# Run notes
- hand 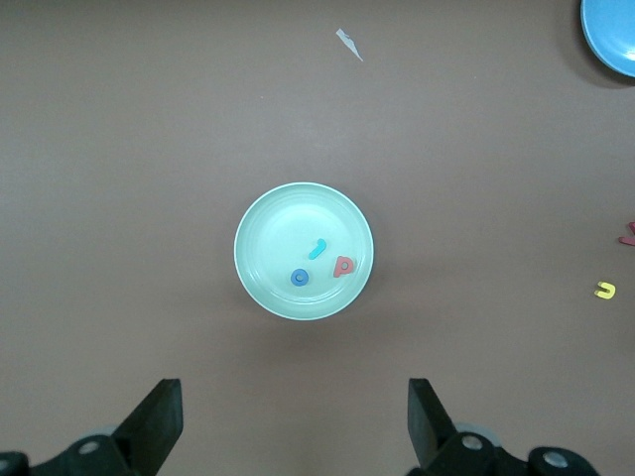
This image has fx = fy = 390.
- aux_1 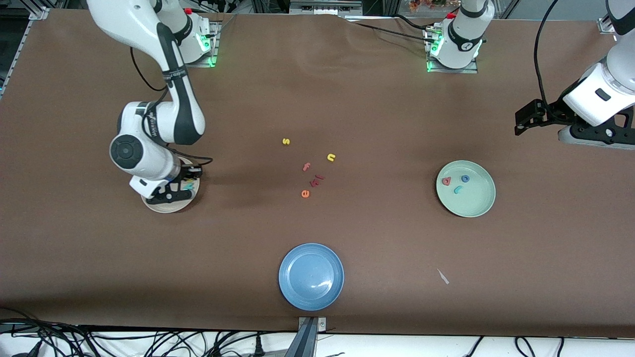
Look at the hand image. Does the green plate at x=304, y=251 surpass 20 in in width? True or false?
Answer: False
